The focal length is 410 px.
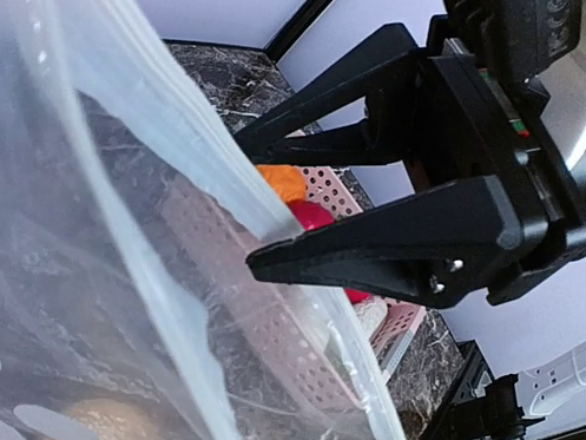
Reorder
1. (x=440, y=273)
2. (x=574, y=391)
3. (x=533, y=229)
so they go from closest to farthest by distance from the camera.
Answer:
(x=533, y=229) → (x=440, y=273) → (x=574, y=391)

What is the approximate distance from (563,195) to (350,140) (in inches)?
3.56

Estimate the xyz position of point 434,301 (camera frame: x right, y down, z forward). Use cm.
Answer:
(5.2, 2.9, 13.9)

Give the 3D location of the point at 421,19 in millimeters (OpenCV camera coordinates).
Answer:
(242, -369, 663)

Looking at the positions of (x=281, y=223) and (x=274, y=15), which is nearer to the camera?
(x=281, y=223)

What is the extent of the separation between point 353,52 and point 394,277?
82 mm

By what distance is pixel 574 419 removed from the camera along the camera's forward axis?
1.980ft

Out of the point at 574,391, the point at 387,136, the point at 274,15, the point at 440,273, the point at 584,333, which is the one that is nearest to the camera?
the point at 440,273

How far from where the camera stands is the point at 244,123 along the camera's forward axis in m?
0.599

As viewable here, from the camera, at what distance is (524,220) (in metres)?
0.097

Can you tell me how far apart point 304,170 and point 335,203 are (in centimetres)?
5.9

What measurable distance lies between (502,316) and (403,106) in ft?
2.247

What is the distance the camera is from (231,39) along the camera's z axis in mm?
727

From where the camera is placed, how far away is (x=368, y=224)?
4.41 inches

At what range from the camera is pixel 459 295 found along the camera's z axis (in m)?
0.133

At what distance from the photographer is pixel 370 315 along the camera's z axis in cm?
47.0

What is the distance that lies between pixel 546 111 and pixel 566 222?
0.042m

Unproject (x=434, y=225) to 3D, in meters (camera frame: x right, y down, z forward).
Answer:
(0.038, 0.001, 0.105)

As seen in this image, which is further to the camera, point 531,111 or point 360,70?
point 360,70

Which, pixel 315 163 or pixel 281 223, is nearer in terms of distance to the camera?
pixel 281 223

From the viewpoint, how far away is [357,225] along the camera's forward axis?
113 mm

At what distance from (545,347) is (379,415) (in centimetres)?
68.4

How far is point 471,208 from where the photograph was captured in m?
0.102
